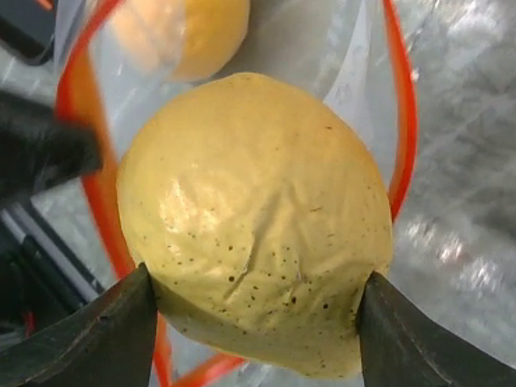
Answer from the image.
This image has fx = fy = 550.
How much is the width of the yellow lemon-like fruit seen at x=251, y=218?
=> 7.2 centimetres
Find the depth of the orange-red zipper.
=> 27.5 centimetres
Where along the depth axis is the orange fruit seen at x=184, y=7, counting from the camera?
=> 28.6 centimetres
